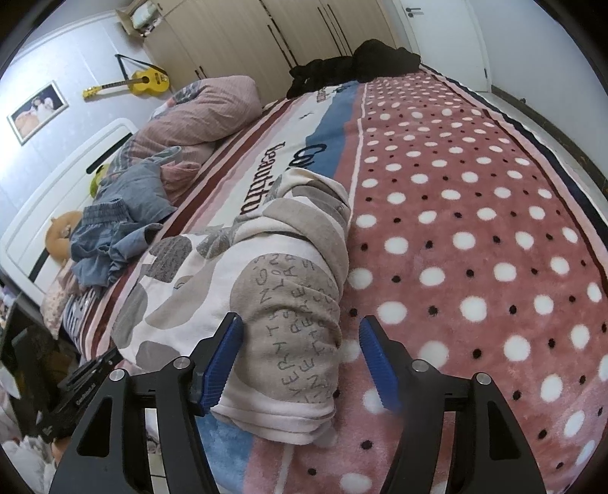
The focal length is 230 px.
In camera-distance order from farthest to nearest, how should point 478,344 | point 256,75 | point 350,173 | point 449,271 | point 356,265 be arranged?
point 256,75, point 350,173, point 356,265, point 449,271, point 478,344

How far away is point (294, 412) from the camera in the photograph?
0.10m

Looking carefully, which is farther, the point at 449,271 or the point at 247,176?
the point at 247,176

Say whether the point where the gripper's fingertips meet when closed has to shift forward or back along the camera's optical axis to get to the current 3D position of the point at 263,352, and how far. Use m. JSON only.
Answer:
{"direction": "back", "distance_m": 0.024}

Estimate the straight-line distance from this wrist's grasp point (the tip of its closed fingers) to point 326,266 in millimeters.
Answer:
36

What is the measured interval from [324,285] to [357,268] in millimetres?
67

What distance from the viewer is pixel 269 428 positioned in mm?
97

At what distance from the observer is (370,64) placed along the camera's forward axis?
24.63 inches

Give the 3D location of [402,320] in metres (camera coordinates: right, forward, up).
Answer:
(0.069, 0.142, -0.042)

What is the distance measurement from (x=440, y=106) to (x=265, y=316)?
1.558ft

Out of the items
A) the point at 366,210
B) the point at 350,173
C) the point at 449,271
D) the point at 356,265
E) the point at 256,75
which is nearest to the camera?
the point at 449,271

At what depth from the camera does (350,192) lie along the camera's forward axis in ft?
0.83

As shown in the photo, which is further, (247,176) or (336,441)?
(247,176)

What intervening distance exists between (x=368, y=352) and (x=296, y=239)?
7.4 cm

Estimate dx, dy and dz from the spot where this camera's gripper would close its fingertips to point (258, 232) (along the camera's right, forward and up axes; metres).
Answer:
(-0.027, 0.018, 0.053)

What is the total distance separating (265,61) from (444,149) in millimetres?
1967

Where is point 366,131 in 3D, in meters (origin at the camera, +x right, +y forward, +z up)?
(0.119, 0.360, 0.226)

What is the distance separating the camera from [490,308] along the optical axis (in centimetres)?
11.3

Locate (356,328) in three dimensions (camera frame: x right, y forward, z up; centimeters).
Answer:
(4.0, 15.5, -4.9)

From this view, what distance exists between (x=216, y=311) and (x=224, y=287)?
16mm

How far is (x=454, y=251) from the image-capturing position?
0.15m

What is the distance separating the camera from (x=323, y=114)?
52.3cm

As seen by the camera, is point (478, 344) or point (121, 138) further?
point (121, 138)

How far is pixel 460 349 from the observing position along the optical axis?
4.32 inches

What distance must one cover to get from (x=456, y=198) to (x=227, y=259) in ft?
0.68

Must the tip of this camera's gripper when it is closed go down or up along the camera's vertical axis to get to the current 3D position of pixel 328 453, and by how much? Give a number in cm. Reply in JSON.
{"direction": "down", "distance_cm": 8.4}

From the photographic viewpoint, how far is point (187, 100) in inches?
29.96
